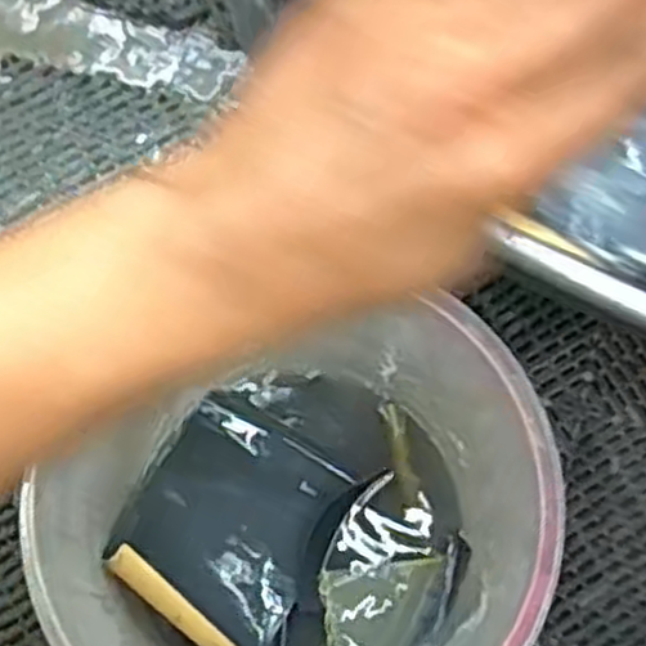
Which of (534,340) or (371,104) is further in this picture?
(534,340)

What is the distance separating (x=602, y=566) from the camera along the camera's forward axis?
83.5cm

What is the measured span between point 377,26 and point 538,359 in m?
0.648

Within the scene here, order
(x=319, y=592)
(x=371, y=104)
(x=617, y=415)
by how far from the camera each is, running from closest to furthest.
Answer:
(x=371, y=104) → (x=319, y=592) → (x=617, y=415)

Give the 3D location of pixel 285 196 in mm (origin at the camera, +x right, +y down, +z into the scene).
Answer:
(-11, -35, 278)

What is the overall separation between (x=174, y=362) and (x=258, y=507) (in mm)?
496

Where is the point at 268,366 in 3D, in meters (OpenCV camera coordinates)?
(-0.043, 0.034, 0.773)

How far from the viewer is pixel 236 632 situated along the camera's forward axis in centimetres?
71.2

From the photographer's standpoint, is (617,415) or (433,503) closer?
(433,503)

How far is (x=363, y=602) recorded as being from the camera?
2.406 ft

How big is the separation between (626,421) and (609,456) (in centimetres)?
3.6

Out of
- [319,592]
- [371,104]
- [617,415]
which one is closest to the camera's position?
[371,104]

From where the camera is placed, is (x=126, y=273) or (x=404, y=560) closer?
(x=126, y=273)

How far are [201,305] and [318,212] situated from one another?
0.138ft

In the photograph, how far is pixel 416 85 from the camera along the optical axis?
265 mm

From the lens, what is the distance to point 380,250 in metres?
0.280

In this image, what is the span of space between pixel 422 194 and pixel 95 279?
93mm

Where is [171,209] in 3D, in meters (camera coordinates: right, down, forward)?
(-0.043, -0.032, 0.280)

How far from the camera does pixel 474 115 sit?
10.40 inches

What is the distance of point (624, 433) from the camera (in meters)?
0.860

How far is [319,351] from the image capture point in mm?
779

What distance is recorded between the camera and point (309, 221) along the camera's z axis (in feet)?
0.911

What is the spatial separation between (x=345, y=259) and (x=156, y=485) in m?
0.501
